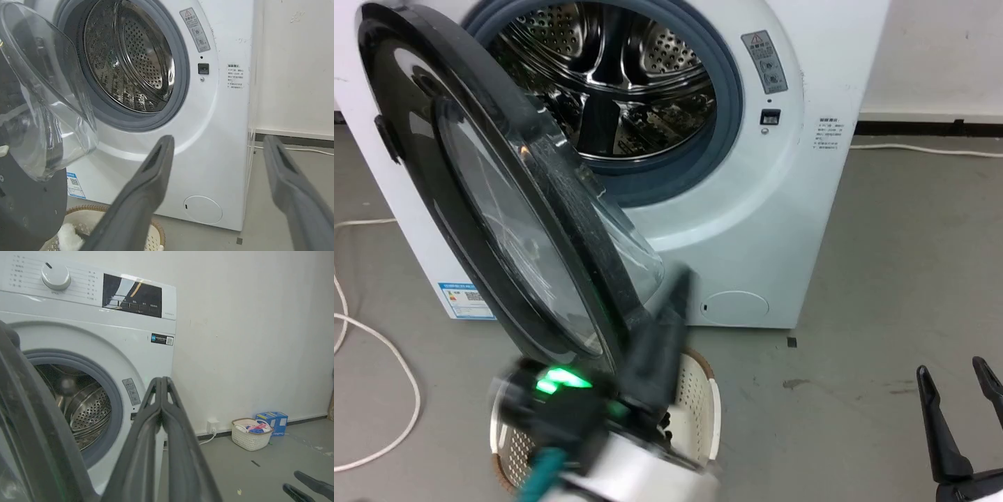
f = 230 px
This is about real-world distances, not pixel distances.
A straight line from point (316, 87) to point (246, 7) would be six hundred fifty-eight millimetres long.
Straight-line distance, point (271, 123) to point (174, 28): seven hundred nineteen millimetres.
The camera depth at point (188, 111) is five hundred eight millimetres.
